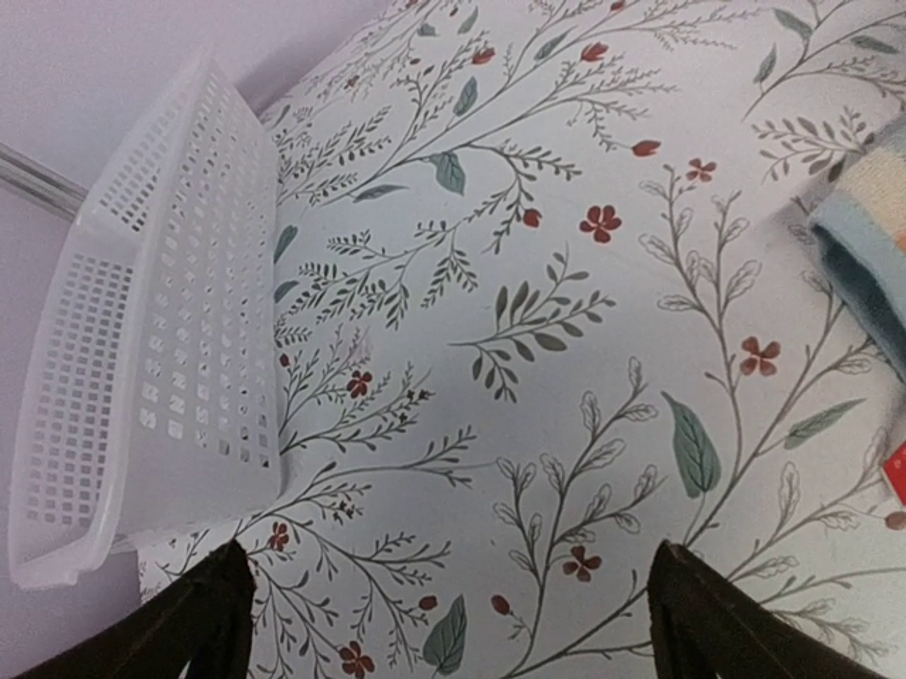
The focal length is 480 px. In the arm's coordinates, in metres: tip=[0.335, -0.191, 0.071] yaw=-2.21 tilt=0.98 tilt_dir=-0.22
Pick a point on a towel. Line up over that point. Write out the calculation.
Towel: pixel (857, 225)
Where the gripper would land: (556, 559)
Error right in the image: about 0.113 m
Error up in the image: about 0.079 m
Image right, in the arm's axes = (cos(yaw), sin(yaw)) = (cos(-2.21), sin(-2.21)) = (-0.597, -0.803)
Image up, in the arm's axes = (-sin(yaw), cos(yaw)) = (0.803, -0.597)
Move = error right * image right + error up * image up = 0.113 * (-0.597, -0.803) + 0.079 * (0.803, -0.597) = (-0.004, -0.138) m
Target = tip + move = (0.335, -0.191) + (-0.004, -0.138) = (0.331, -0.329) m
Length of the move = sqrt((-0.004)^2 + (-0.138)^2) = 0.138 m
Lined up to begin with (within 0.02 m)? 0.138 >= 0.02, so no
